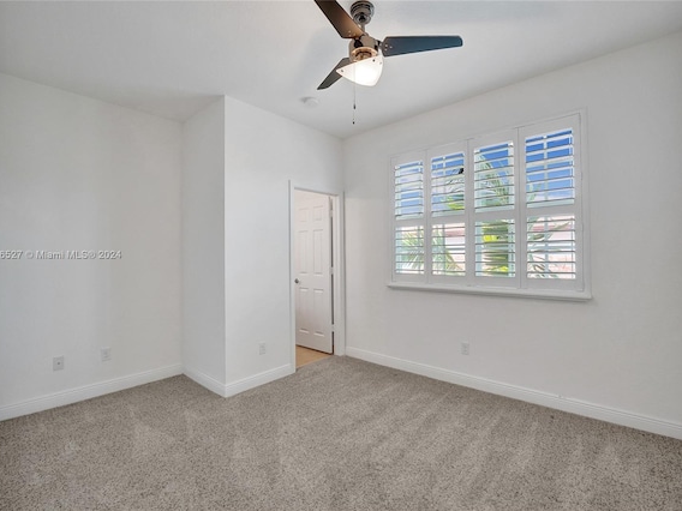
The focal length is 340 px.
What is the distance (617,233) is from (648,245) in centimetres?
20

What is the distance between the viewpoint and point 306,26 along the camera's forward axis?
220 cm

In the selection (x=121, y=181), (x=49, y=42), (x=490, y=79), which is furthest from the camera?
(x=121, y=181)

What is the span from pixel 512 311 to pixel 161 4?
131 inches

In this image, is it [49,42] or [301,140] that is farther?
[301,140]

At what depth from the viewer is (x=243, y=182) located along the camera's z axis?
130 inches

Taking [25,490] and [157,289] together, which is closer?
[25,490]

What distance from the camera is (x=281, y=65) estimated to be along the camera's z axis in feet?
8.71

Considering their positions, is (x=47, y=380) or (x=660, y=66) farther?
(x=47, y=380)

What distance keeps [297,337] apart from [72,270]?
8.85 feet

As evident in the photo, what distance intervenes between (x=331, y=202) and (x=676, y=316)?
11.1 feet

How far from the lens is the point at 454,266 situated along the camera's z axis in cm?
331

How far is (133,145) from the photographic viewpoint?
3459mm

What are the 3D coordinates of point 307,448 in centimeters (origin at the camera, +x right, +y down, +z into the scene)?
(-21, 128, 227)

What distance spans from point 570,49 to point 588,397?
2.61m

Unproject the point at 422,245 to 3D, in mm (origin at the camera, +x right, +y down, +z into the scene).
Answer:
(856, -106, 3561)

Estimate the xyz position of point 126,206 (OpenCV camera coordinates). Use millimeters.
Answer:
(-2085, -474, 3409)

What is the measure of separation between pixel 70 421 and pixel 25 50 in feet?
8.95

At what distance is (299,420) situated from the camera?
265 cm

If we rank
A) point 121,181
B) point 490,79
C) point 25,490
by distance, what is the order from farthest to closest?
point 121,181, point 490,79, point 25,490

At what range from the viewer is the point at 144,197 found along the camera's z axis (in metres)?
3.52

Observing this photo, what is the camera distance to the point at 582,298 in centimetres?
256

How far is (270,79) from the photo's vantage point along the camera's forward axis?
2.88m
